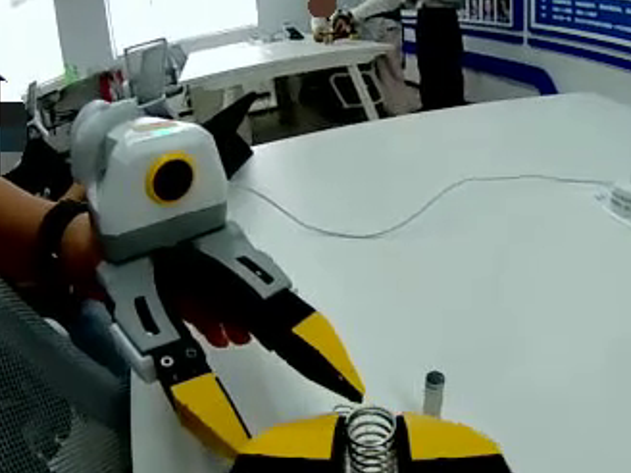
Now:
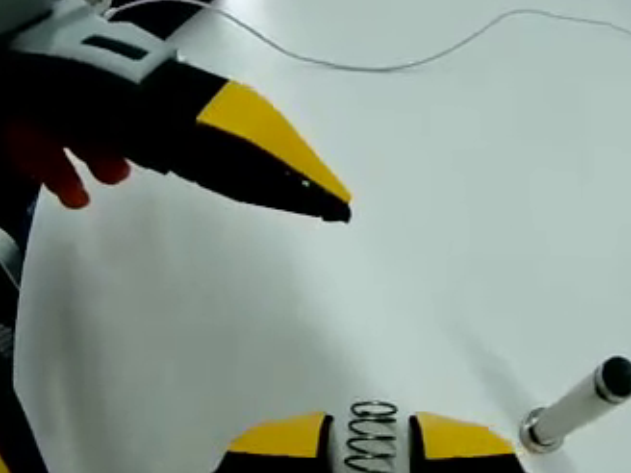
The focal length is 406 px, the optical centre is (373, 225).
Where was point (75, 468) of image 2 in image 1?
[183, 447]
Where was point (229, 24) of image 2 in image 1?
[261, 192]
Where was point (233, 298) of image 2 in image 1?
[279, 365]
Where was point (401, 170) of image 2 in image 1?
[370, 301]
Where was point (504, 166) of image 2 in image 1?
[430, 296]
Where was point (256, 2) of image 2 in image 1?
[277, 173]
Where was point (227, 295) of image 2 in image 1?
[276, 363]
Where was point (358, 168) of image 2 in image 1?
[346, 300]
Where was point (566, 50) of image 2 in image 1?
[495, 207]
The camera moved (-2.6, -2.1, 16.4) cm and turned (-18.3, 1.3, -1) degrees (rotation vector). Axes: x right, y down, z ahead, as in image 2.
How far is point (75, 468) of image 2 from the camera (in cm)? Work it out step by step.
Match in image 1: (183, 447)
Lens distortion: too large to triangulate
Depth ≈ 10.6 cm
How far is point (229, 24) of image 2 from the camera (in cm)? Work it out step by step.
Match in image 1: (261, 192)
Lens distortion: too large to triangulate
Depth ≈ 36.6 cm
